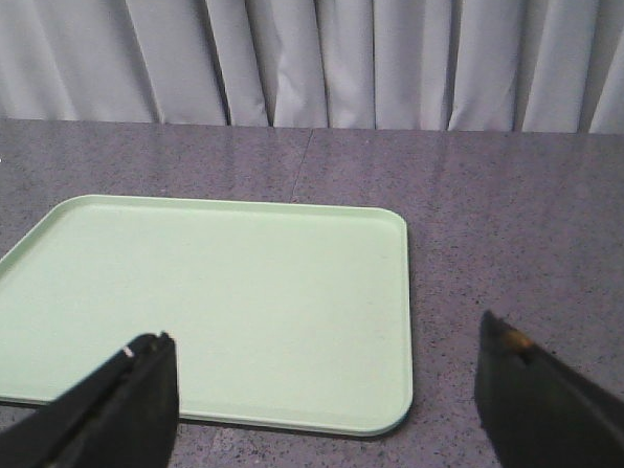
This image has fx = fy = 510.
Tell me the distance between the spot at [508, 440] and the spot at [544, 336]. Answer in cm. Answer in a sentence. Going straight from the spot at [508, 440] to the spot at [544, 336] covers 33cm.
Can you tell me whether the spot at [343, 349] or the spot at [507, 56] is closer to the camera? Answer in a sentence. Weighing the spot at [343, 349] against the spot at [507, 56] for camera distance, the nearer is the spot at [343, 349].
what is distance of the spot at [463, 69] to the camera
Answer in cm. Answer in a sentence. Looking through the camera, the spot at [463, 69] is about 67cm away.
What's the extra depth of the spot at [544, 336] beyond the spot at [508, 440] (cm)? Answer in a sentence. The additional distance from the camera to the spot at [544, 336], beyond the spot at [508, 440], is 30cm.
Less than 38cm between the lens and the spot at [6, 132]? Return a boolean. false
